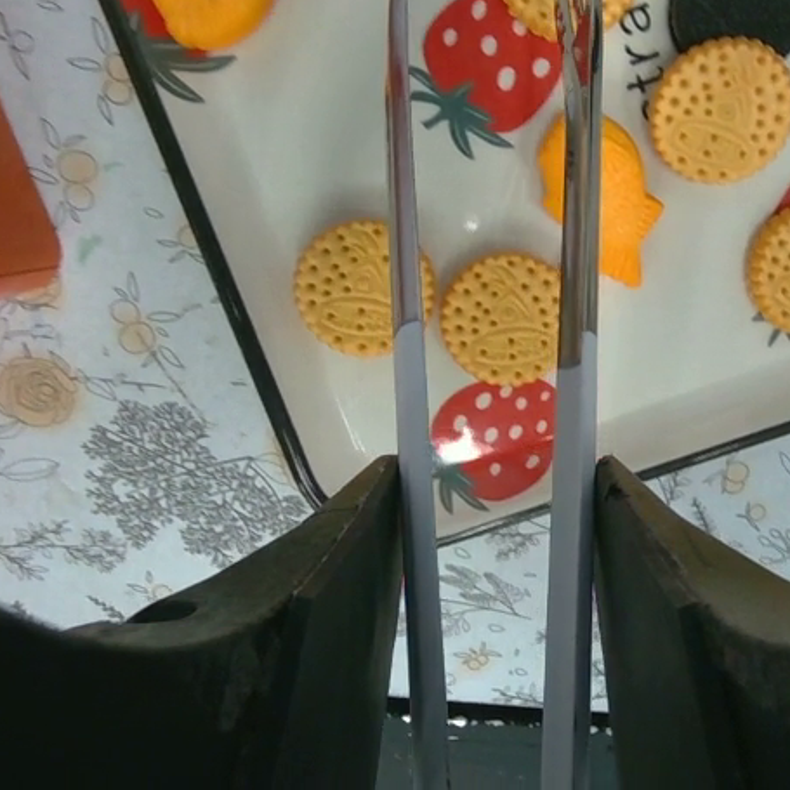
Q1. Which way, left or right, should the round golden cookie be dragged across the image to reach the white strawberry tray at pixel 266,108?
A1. Left

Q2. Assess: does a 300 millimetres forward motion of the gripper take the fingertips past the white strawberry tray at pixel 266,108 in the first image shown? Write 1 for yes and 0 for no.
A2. 1

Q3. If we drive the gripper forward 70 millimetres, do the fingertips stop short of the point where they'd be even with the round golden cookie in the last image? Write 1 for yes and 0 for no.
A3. 1

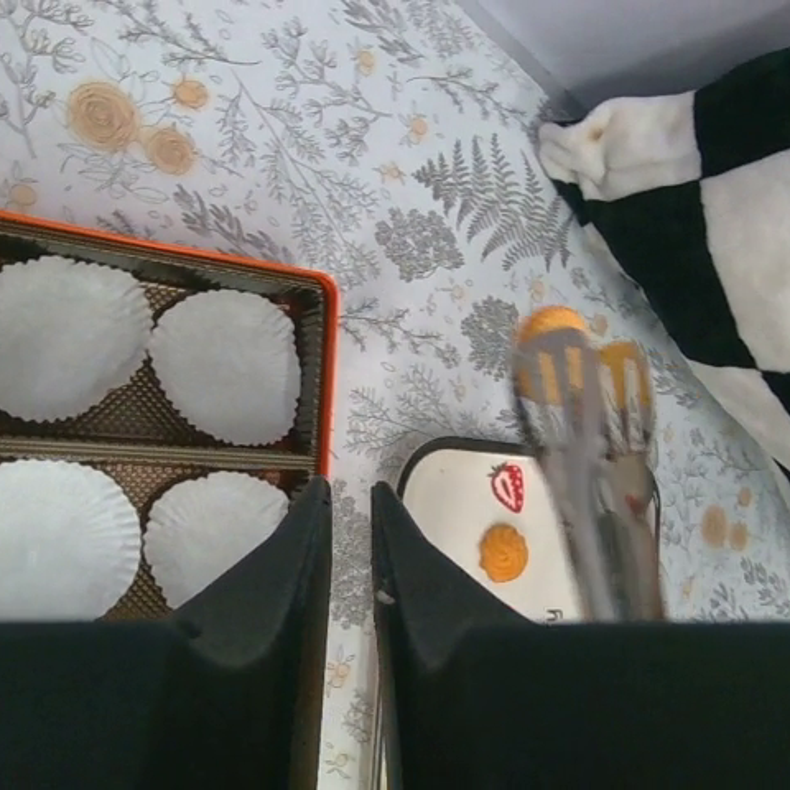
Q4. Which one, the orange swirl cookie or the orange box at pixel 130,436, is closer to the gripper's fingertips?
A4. The orange box

